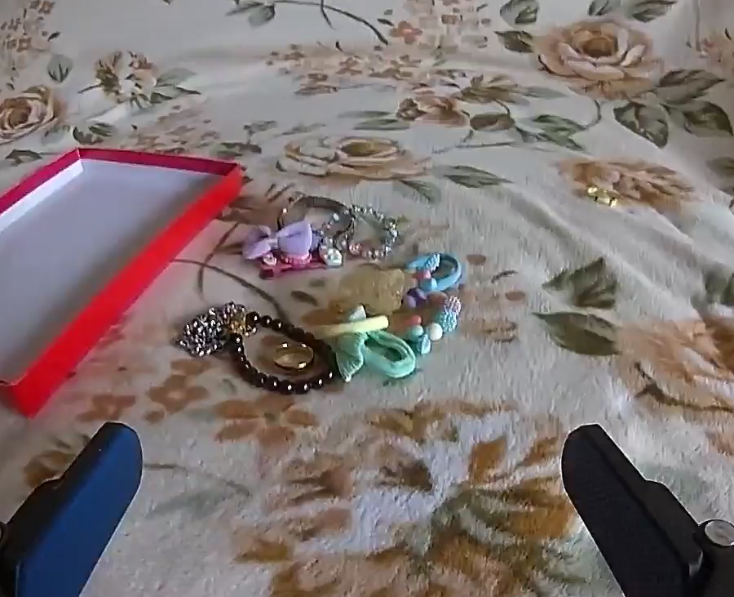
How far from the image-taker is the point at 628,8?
0.548 meters

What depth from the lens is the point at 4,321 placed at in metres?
0.287

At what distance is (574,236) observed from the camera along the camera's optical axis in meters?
0.347

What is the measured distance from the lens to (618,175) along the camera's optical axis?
17.16 inches

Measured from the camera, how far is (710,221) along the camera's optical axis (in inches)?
14.72

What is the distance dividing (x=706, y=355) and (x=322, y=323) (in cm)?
23.4

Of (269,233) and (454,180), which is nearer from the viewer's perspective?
(269,233)

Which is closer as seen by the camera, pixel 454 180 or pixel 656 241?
pixel 656 241

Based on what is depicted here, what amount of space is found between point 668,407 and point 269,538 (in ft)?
0.658

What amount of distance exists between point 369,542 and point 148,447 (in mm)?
110

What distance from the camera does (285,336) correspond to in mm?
282

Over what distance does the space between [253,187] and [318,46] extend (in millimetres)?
297

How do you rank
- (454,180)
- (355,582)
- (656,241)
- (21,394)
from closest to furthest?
(355,582) → (21,394) → (656,241) → (454,180)

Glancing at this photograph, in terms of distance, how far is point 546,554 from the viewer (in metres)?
0.169

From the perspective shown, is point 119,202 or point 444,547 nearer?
point 444,547

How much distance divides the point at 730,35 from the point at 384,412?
687mm

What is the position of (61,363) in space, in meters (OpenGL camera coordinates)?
(-0.171, -0.038, -0.243)

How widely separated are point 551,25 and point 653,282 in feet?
1.487

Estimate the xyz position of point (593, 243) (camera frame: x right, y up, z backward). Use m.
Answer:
(0.166, 0.039, -0.340)

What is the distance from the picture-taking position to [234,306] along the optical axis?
0.980 ft

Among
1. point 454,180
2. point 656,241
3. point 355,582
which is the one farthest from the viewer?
point 454,180

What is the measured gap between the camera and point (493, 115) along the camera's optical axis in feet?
1.788

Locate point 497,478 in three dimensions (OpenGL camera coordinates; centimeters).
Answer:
(5.5, -7.5, -19.5)
